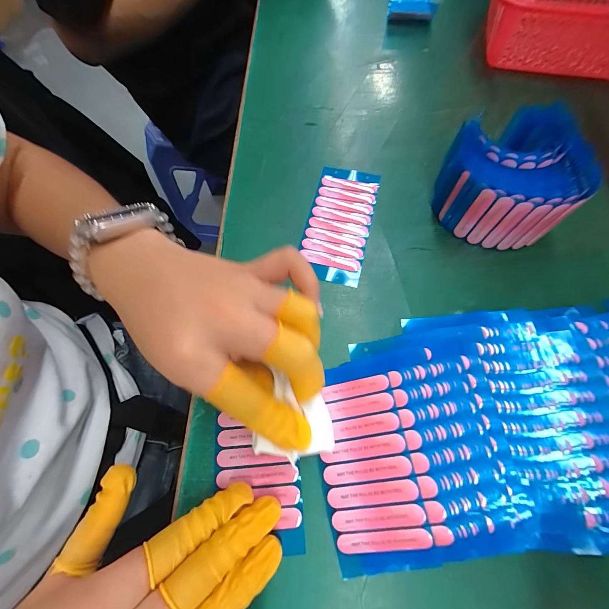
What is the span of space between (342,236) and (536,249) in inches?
6.17

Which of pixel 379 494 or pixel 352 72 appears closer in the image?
pixel 379 494

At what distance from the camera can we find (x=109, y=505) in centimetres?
16.1

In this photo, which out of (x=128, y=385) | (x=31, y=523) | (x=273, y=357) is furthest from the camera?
(x=128, y=385)

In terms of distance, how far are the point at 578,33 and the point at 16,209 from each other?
527mm

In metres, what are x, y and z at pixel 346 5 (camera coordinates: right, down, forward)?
(0.058, -0.409, 0.400)

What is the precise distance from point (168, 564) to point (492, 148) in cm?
31.5

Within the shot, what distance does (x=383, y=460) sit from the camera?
0.169 m

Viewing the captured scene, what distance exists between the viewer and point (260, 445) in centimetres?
16.2

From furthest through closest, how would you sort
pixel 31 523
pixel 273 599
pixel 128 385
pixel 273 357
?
pixel 128 385, pixel 31 523, pixel 273 599, pixel 273 357

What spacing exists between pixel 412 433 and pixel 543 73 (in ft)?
1.369

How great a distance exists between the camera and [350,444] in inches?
6.98

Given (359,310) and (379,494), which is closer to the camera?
(379,494)

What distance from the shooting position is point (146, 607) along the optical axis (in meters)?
0.136

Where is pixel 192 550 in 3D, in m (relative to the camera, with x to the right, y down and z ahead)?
(-0.059, 0.129, 0.153)

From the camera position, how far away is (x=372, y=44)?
0.355 meters

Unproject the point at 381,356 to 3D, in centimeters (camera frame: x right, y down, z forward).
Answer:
(5.3, 3.6, 20.2)

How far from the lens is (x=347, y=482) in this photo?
6.76 inches

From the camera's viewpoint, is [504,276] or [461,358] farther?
[504,276]

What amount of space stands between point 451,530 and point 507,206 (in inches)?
7.85

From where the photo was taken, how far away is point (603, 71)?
1.024 ft

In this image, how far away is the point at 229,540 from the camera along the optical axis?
153 mm

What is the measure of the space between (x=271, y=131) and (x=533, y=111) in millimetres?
225
